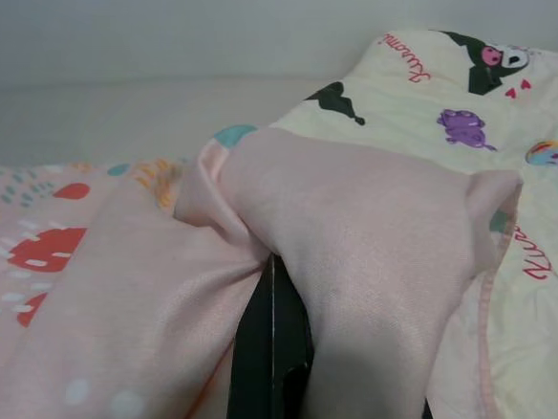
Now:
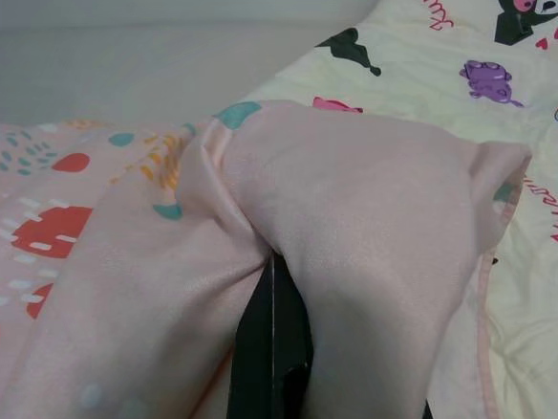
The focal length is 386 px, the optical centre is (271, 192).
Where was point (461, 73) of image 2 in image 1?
[439, 121]
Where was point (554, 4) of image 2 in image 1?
[518, 58]
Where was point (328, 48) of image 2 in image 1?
[316, 101]
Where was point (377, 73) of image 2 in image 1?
[362, 123]
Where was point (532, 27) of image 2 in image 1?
[501, 78]
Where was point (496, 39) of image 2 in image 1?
[469, 90]
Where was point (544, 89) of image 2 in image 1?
[514, 134]
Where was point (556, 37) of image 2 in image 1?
[523, 88]
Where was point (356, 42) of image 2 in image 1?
[342, 95]
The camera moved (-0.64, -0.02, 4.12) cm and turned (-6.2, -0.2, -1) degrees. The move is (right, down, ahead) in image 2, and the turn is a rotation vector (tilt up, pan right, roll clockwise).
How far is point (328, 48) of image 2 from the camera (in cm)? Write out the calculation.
Same point in image 1: (316, 101)
Lens distortion: small
With the camera's turn undone = (316, 101) rotated by (6.2, 0.2, 1) degrees = (321, 56)
Parallax in y = 56 - 48 = 8 px, too small to triangulate
Depth by eye ≈ 65.5 cm
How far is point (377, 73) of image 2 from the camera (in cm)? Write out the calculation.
Same point in image 1: (362, 123)
Lens distortion: small
With the camera's turn undone = (362, 123) rotated by (6.2, 0.2, 1) degrees = (367, 80)
Parallax in x = 367 - 377 = -10 px
Pixels from centre = 367 - 271 = 96 px
Depth = (focal length · move right - pixels from centre · move ahead) / parallax = (386 · (-0.64) - 96 · 4.12) / (-10) = (-247.04 - 395.52) / (-10) = -642.56 / (-10) = 64.3 cm
